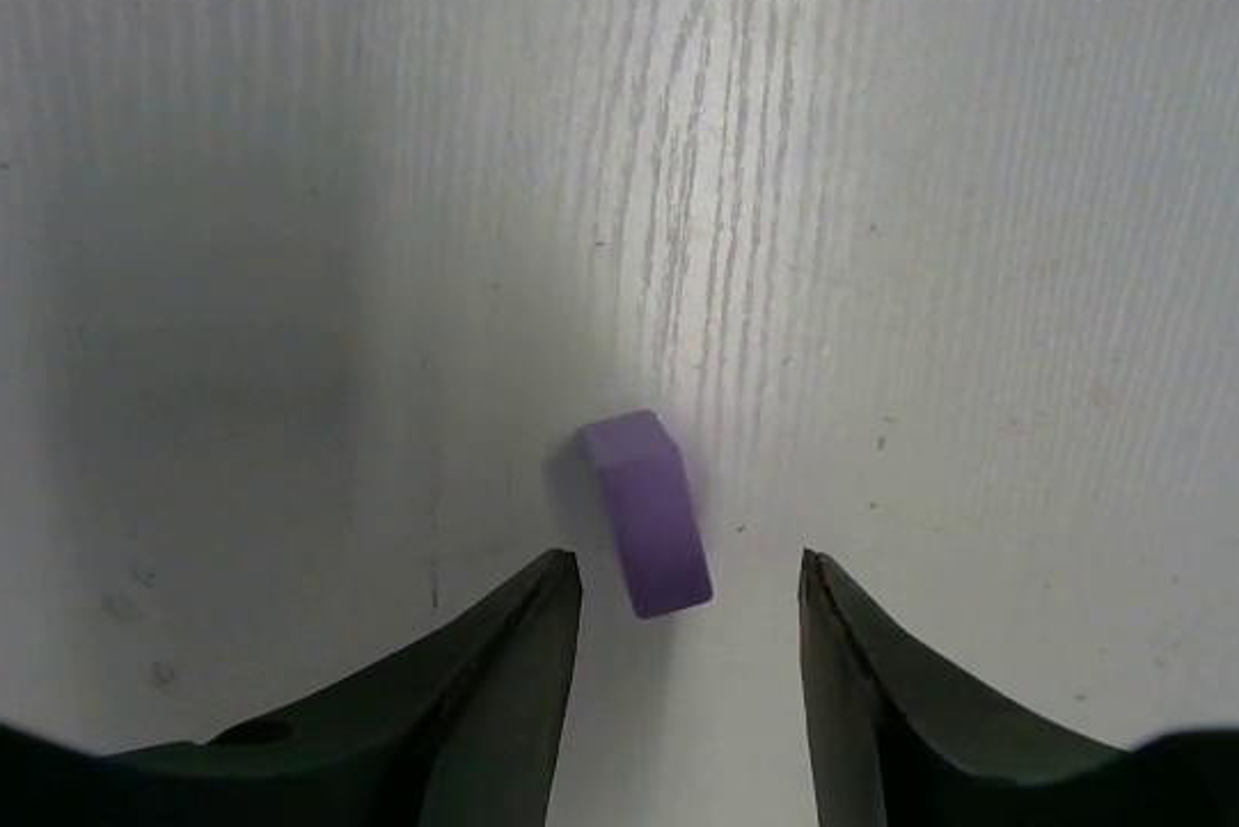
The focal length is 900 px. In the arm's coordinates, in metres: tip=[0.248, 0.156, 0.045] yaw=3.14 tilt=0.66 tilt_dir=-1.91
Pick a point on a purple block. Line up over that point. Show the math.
Purple block: at (635, 454)
Spot straight below the gripper: (677, 557)
Gap right in the image: about -0.007 m
Gap up in the image: about 0.018 m
Image right, in the arm's axes = (cos(yaw), sin(yaw)) = (cos(3.14), sin(3.14)) = (-1.000, 0.002)
Image up, in the arm's axes = (-sin(yaw), cos(yaw)) = (-0.002, -1.000)
Move = gap right * image right + gap up * image up = -0.007 * (-1.000, 0.002) + 0.018 * (-0.002, -1.000) = (0.007, -0.018) m
Target = tip + move = (0.248, 0.156) + (0.007, -0.018) = (0.255, 0.138) m
Length of the move = sqrt(0.007^2 + (-0.018)^2) = 0.019 m
Lined up already (within 0.02 m)? 0.019 < 0.02, so yes
